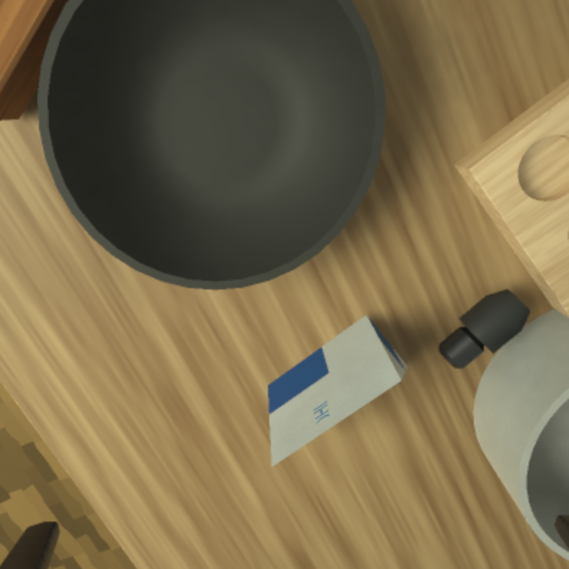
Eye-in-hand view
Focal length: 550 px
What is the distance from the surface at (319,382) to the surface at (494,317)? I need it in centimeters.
about 6.8 cm
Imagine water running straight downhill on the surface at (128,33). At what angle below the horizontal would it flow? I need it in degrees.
about 47°
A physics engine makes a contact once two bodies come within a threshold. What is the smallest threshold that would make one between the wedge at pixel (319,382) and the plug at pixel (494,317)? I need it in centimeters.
about 1.4 cm
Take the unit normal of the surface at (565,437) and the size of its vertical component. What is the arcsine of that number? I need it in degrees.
about 90°
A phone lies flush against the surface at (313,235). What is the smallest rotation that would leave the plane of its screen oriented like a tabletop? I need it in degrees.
about 67°
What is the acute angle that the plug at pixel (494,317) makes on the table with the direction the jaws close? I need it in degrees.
about 46°
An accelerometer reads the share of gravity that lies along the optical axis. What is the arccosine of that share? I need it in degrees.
about 19°
